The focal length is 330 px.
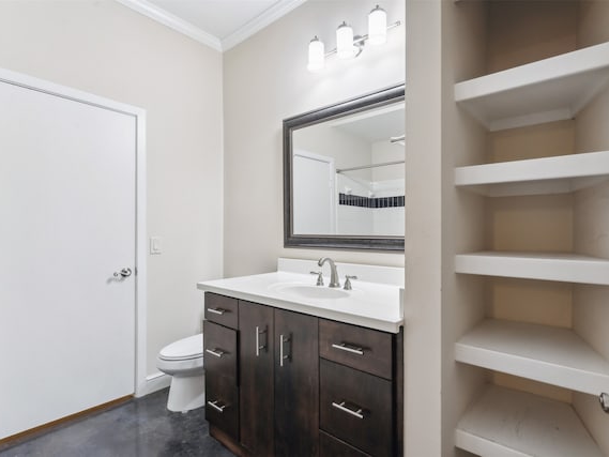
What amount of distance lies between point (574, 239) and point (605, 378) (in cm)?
50

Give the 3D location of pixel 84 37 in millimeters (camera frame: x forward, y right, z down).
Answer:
(2100, -1351, -1172)

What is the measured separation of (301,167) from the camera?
87.0 inches

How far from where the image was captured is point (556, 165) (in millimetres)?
852

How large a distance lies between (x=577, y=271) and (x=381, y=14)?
1.51m

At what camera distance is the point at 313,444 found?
52.1 inches

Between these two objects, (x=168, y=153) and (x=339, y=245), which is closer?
(x=339, y=245)

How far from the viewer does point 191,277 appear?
2.62m

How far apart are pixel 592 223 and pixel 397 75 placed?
3.74 feet

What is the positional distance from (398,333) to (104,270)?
76.7 inches

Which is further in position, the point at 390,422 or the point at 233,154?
the point at 233,154

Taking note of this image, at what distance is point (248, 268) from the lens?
8.46ft

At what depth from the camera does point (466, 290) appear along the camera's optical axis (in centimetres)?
112

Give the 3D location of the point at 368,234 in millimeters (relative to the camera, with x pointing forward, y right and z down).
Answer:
(1851, 364, 36)

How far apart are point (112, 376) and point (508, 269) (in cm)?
242

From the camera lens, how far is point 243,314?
1610 millimetres

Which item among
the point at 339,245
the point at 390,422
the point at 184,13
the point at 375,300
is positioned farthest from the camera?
the point at 184,13

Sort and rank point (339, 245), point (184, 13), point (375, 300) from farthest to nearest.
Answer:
1. point (184, 13)
2. point (339, 245)
3. point (375, 300)

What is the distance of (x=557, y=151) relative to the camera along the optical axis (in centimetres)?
114

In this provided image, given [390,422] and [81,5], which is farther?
[81,5]

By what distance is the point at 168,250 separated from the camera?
2495 mm

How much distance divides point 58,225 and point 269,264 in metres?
1.29

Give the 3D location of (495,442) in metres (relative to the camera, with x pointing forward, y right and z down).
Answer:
(0.96, 0.57, 0.64)
